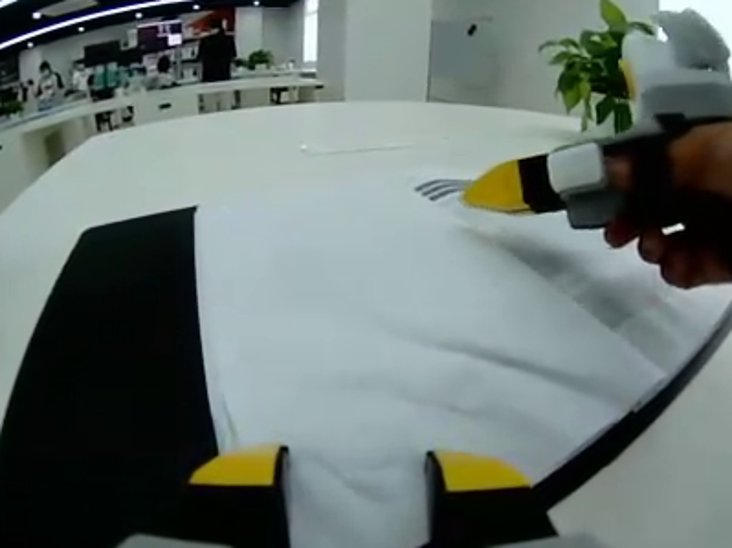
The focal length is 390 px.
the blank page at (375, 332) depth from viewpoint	17.6 centimetres
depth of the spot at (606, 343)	16.1 centimetres
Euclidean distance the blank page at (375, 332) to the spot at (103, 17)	767.0 centimetres
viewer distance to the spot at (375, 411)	13.7 centimetres
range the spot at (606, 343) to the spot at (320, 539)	15.4 centimetres
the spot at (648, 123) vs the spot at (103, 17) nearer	The spot at (648, 123)
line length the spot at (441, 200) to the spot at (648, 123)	18.7 centimetres
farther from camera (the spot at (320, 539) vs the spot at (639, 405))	The spot at (639, 405)
